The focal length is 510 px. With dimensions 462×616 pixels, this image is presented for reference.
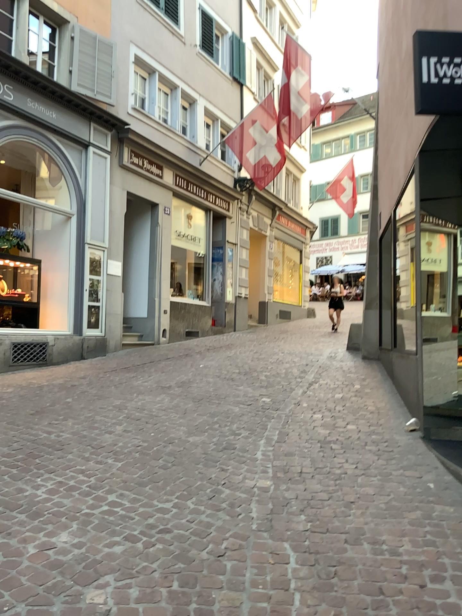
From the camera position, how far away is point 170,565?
91.7 inches

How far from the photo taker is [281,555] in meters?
2.48

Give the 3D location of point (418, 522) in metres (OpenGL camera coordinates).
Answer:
(1.04, -1.21, -2.81)

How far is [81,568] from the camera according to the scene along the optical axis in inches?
88.3

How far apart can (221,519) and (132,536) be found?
52 centimetres

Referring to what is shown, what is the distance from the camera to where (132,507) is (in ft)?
9.36

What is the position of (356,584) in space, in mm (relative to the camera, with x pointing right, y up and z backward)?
(556, -1249, -2258)

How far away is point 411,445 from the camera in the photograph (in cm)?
411

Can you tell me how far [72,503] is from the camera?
2.86 m

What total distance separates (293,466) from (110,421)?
5.91 feet

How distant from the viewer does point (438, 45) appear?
2775 mm

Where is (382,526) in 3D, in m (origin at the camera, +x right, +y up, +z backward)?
(0.82, -1.21, -2.76)

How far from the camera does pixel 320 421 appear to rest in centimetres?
484

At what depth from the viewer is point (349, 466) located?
3.63 metres
